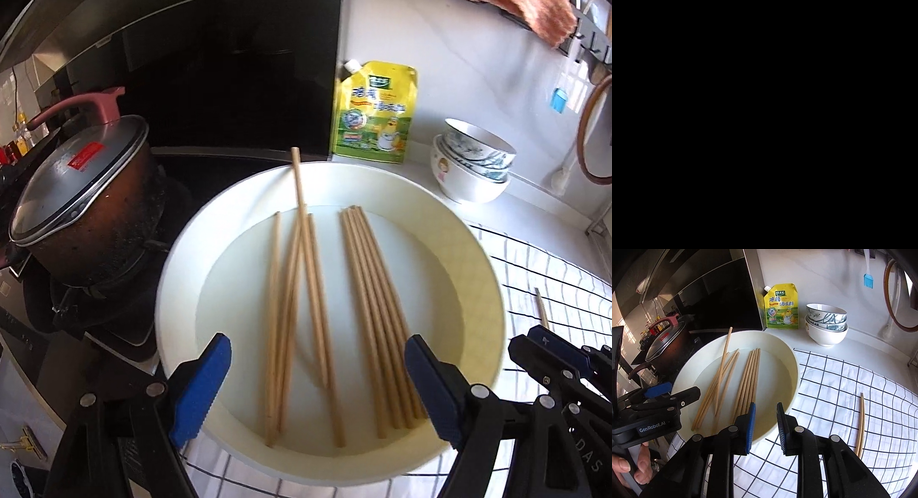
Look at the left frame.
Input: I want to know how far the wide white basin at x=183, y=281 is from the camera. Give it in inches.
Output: It's about 8.2 inches away.
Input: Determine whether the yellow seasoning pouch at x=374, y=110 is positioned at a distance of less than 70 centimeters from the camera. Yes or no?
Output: Yes
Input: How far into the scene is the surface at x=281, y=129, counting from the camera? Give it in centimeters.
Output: Its depth is about 38.4 centimeters.
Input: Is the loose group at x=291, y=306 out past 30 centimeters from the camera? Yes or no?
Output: No
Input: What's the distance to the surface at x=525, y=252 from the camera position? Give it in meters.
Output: Around 0.287 meters.
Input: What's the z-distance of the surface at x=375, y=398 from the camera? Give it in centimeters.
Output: Close to 17.9 centimeters.
